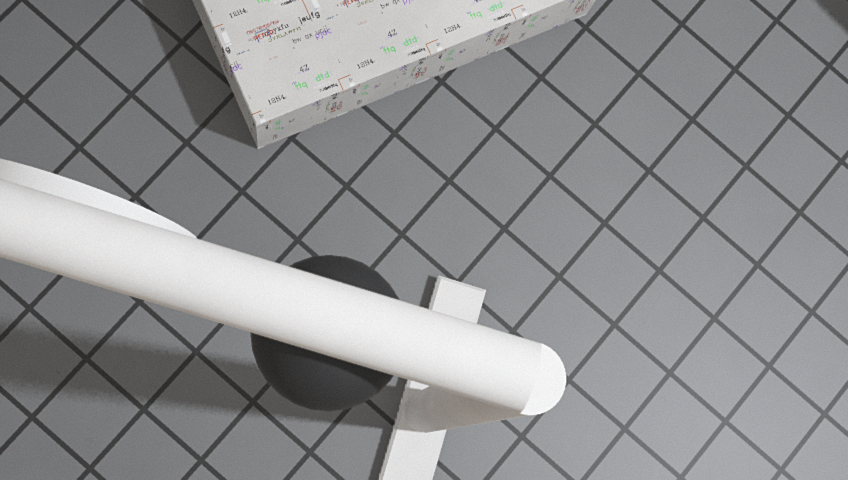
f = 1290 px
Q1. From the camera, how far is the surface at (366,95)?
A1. 772 mm

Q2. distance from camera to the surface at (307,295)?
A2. 421 mm

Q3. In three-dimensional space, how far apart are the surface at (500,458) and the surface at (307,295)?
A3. 374 mm

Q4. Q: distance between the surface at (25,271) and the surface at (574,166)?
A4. 337 mm

